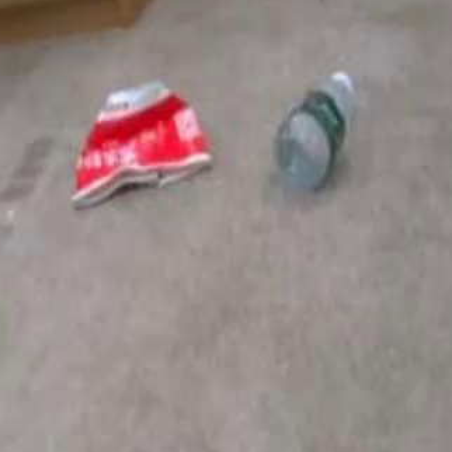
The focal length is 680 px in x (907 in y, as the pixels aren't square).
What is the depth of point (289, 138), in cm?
69.0
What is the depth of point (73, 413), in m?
0.566
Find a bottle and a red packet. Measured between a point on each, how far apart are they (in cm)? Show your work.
Bottle: at (310, 138), depth ≈ 68.8 cm
Red packet: at (146, 141), depth ≈ 81.4 cm
Offset across the image ≈ 16.5 cm
Depth offset = 81.4 - 68.8 = 12.6 cm
Straight-line distance = √(offset across the image² + depth offset²) = √(16.5² + 12.6²) = 20.8 cm
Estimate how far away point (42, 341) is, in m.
0.648
